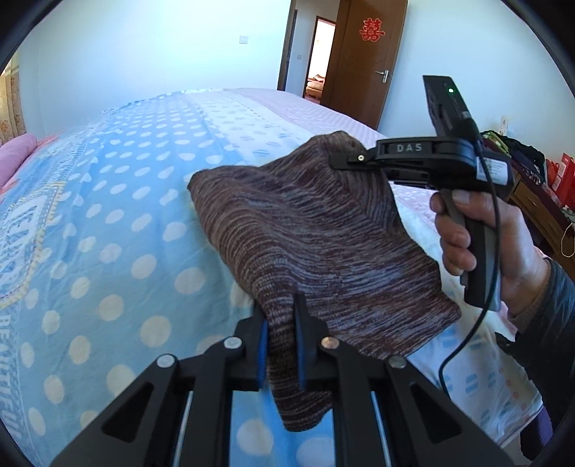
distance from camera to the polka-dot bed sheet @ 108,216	0.25 metres
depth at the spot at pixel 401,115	1.70 metres
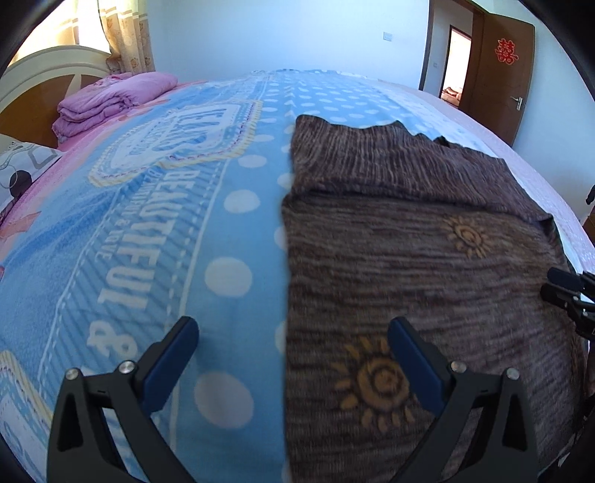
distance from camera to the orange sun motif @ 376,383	0.10 metres
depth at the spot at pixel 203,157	0.24 metres
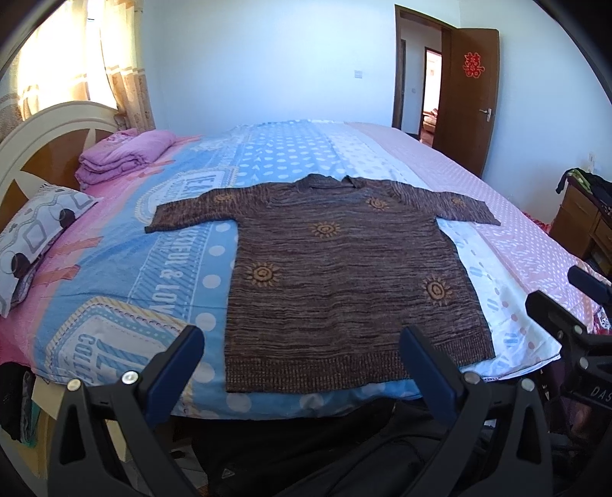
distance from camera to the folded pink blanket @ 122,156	0.80 metres
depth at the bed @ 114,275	0.35 metres
